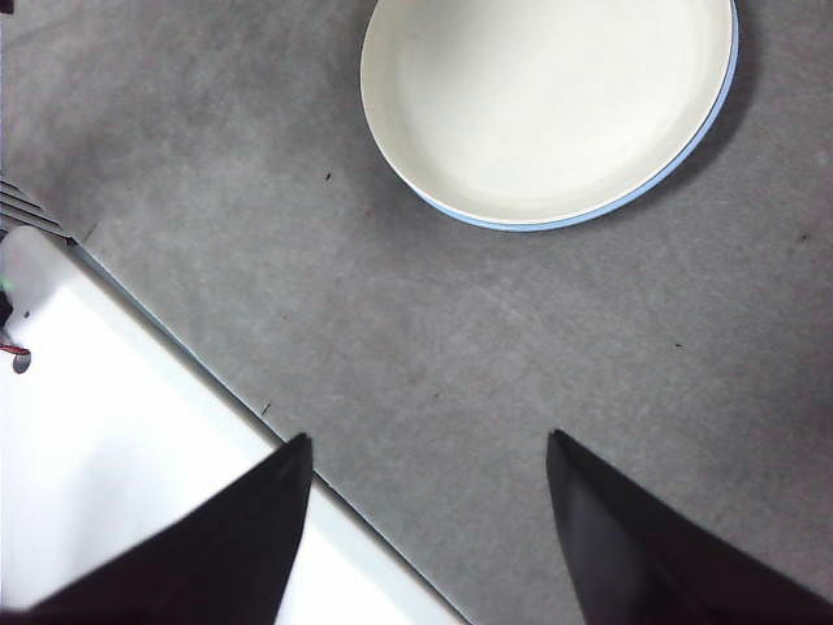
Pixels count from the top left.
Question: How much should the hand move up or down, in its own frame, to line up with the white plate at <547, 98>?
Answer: Up by 0.063m

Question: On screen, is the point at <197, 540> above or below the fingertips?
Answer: Below

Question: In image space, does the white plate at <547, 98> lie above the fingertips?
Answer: Yes

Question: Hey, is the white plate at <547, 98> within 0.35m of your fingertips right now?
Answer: Yes

